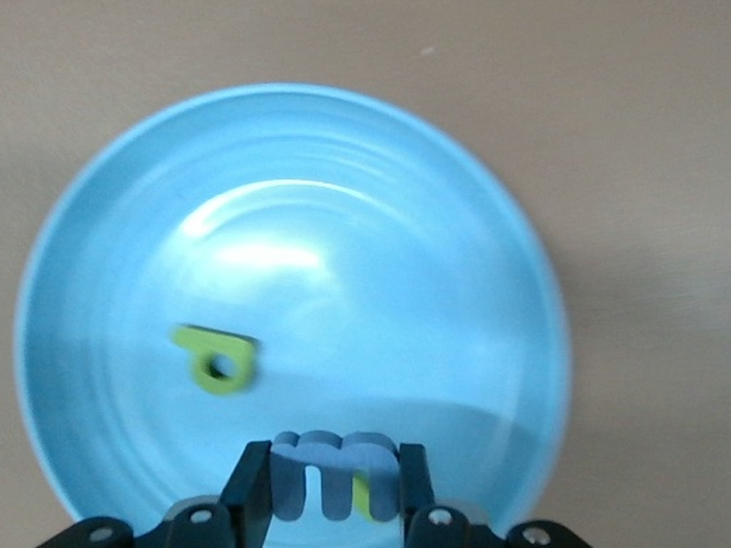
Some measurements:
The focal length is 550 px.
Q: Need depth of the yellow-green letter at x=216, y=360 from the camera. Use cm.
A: 21.0 centimeters
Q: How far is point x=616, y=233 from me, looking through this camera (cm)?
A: 20.6 centimeters
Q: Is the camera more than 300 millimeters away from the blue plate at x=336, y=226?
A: no
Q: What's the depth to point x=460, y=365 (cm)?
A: 20.4 centimeters
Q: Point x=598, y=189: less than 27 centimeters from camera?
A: yes
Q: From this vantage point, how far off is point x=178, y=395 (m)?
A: 0.213 meters
